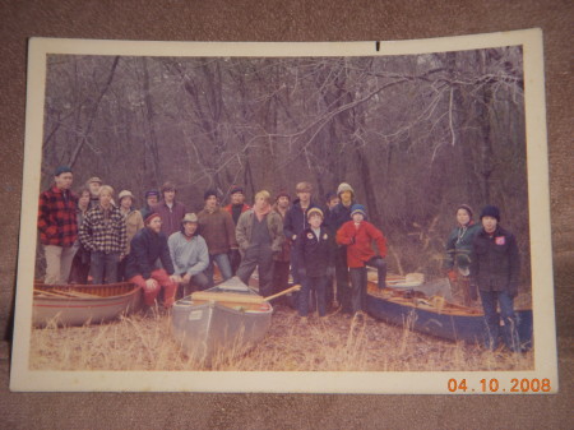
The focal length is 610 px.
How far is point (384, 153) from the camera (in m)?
0.15
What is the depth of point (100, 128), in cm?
14.8
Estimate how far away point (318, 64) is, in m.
0.15
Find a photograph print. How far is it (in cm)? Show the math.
Position in the image: (283, 215)
Edges: (23, 222), (547, 207)
Size in pixels = √((547 − 23)² + (222 − 207)²) = 524 px
Actual size ≈ 12.6 cm
Distance = focal length × actual size / size in pixels = 610 × 12.6 / 524 = 14.7 cm
